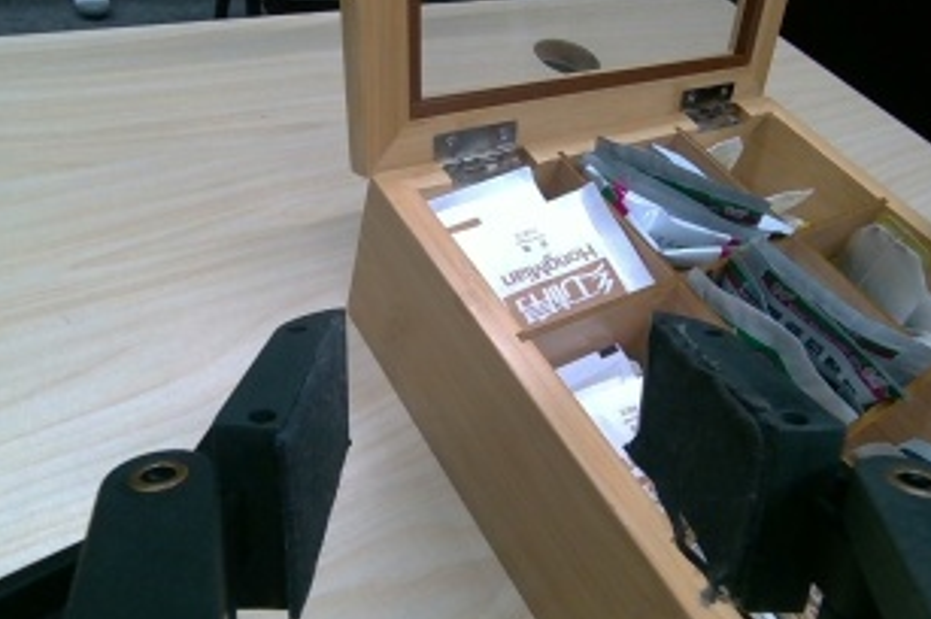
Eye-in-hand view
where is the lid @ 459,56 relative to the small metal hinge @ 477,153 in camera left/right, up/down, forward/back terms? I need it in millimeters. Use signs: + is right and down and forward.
[-7, -37, +2]
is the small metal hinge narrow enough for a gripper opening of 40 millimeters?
Yep
